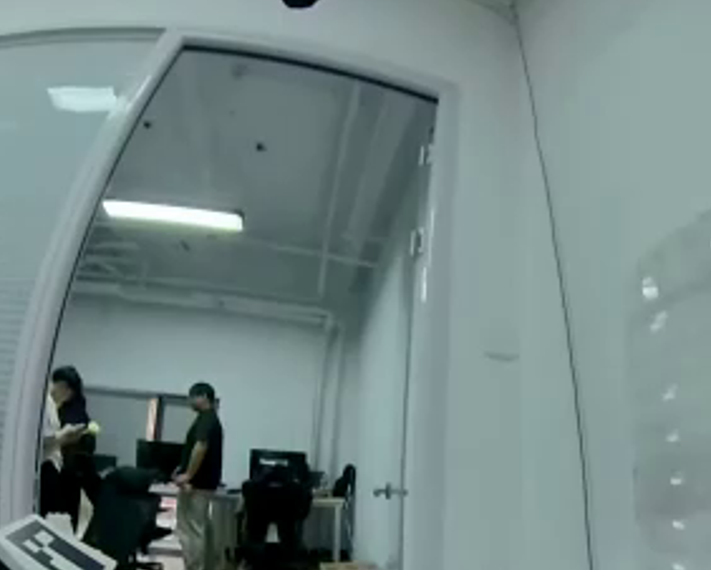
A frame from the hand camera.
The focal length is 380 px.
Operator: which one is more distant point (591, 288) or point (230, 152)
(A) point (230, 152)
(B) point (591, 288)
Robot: (A) point (230, 152)
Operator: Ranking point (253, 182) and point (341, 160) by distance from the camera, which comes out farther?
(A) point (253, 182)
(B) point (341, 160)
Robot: (A) point (253, 182)
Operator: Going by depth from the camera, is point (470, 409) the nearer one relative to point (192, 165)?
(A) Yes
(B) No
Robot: (A) Yes
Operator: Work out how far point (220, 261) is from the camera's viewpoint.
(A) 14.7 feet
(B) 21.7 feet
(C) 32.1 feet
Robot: (A) 14.7 feet
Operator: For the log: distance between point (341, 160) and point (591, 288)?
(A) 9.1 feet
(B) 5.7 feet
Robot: (A) 9.1 feet
